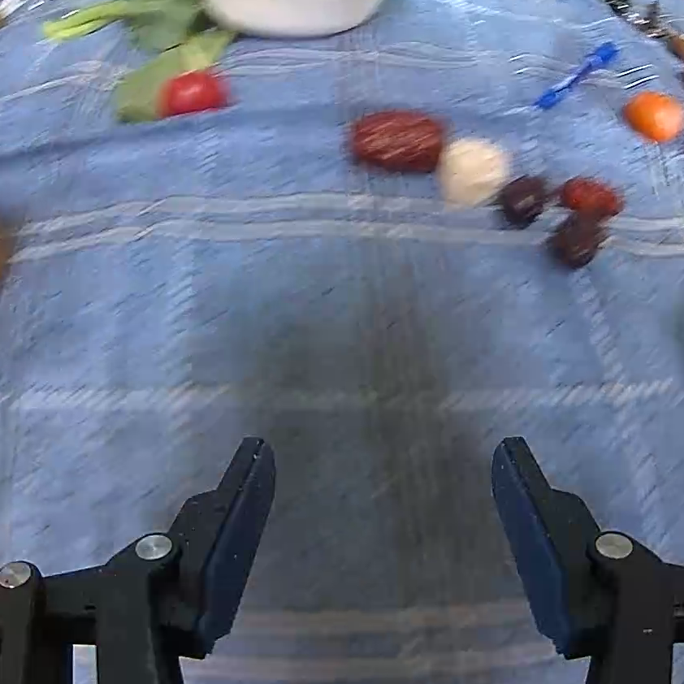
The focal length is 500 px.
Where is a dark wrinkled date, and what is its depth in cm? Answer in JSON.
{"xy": [402, 142], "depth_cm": 19.8}
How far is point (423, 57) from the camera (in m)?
0.268
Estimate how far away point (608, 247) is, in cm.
20.4
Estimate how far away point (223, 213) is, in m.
0.194
